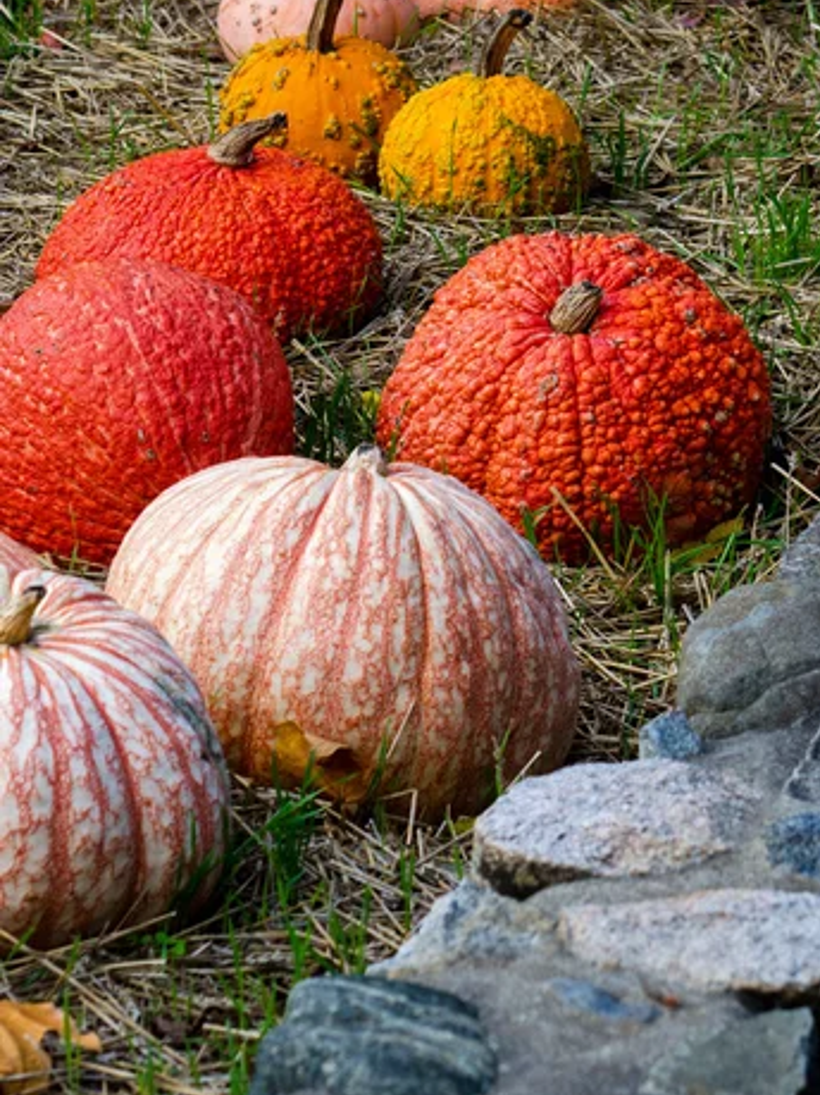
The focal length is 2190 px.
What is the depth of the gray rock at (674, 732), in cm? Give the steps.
Endpoints: (638, 742), (703, 742)
Real size ≈ 8.5 cm
Size in the image = 703 - 638 = 65 px
Distance = focal length * real size / size in the image = 2190 * 8.5 / 65 = 286.4 cm
